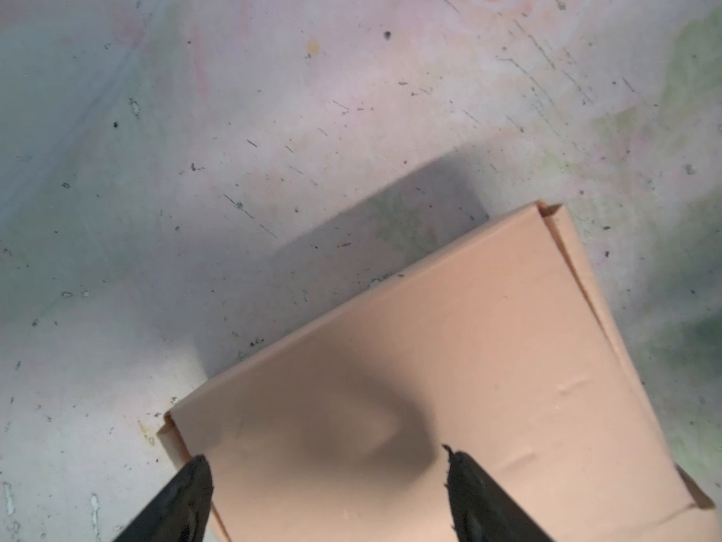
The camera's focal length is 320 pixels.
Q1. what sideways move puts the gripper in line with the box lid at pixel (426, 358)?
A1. Roughly 3.0 cm right.

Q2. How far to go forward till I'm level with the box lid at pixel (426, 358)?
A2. 1.6 cm.

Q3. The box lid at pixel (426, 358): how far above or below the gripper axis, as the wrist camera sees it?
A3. Moving 2.2 cm up aligns it.

